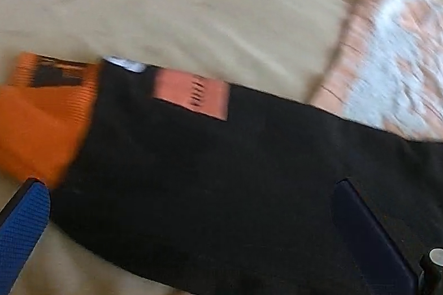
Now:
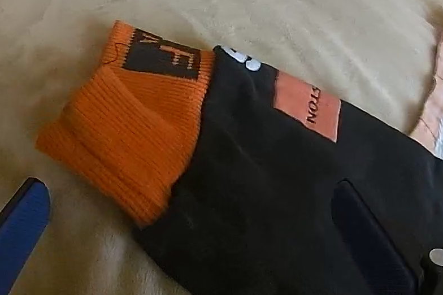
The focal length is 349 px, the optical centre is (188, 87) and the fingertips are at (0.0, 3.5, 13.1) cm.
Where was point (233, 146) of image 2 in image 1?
[120, 134]
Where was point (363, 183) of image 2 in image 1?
[255, 152]
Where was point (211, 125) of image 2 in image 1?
[98, 119]
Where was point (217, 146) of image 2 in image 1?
[105, 135]
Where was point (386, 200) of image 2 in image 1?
[283, 164]
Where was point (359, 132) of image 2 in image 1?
[249, 108]
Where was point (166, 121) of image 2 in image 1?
[59, 120]
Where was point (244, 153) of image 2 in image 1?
[131, 138]
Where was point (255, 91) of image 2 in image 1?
[138, 87]
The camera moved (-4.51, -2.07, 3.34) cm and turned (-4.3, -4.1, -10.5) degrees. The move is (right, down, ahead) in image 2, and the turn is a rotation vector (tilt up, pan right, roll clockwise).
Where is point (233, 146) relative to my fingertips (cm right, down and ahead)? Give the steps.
Match in image 1: (120, 134)
Lens distortion: small
Corrected for the turn = (120, 134) rotated by (4.3, 4.1, 10.5) degrees = (141, 97)
Shift in x = 141 − 233 = -92 px
Pixels from centre = 141 − 188 = -47 px
Depth = (focal length × move right − pixels from centre × move ahead) ÷ shift = (349 × (-4.51) − (-47) × 3.34) ÷ (-92) = (-1573.99 − (-156.98)) ÷ (-92) = -1417.01 ÷ (-92) = 15.4 cm
Right of the camera = (x − centre x) × depth ÷ focal length = (233 − 188) × 15.4 ÷ 349 = 2.0 cm
Down from the camera = (y − centre y) × depth ÷ focal length = (146 − 87) × 15.4 ÷ 349 = 2.6 cm
Offset = (right, down, depth) − fingertips = (2.0, 2.6, 15.4) − (0.0, 3.5, 13.1) = (2.0, -0.9, 2.3) cm
Between the fingers? no
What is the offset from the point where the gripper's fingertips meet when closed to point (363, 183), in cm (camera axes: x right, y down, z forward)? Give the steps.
Match in image 1: (255, 152)
Lens distortion: too large to triangulate
Depth ≈ 15.8 cm
Right of the camera ≈ 9.0 cm
Down from the camera ≈ 4.9 cm
Offset = (right, down, depth) − fingertips = (9.0, 4.9, 15.8) − (0.0, 3.5, 13.1) = (9.0, 1.4, 2.7) cm
Between the fingers? no
